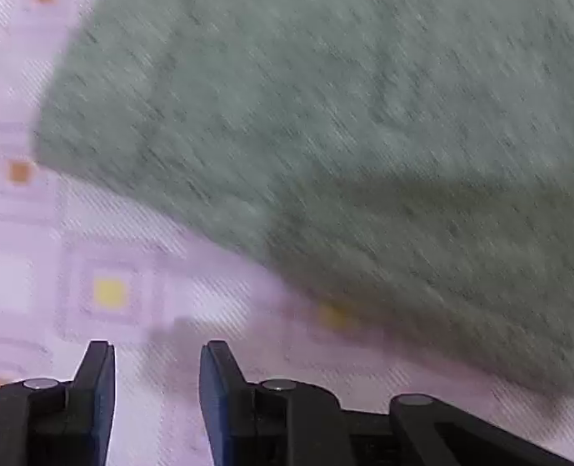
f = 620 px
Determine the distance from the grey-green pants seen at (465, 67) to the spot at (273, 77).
2.9 inches.
